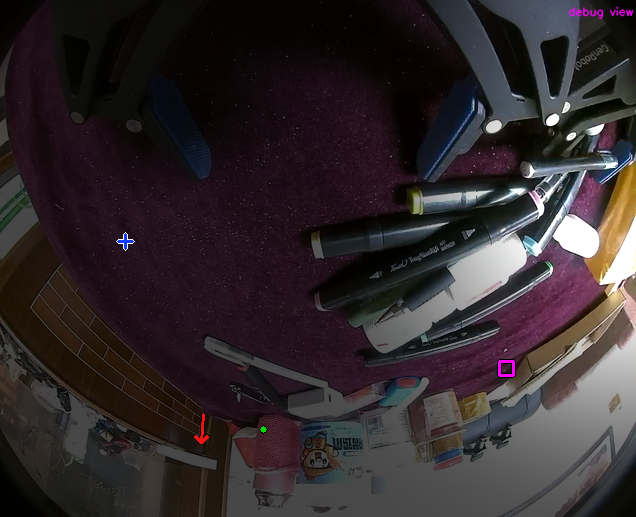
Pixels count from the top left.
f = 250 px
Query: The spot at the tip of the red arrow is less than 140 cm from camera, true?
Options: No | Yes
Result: Yes
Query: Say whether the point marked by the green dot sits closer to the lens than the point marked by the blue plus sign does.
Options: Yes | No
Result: No
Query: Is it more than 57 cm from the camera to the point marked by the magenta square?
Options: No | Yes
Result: No
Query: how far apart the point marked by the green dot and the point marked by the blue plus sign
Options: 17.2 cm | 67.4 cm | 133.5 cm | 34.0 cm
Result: 34.0 cm
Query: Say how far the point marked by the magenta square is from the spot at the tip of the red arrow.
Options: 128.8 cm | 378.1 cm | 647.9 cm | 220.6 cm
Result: 128.8 cm
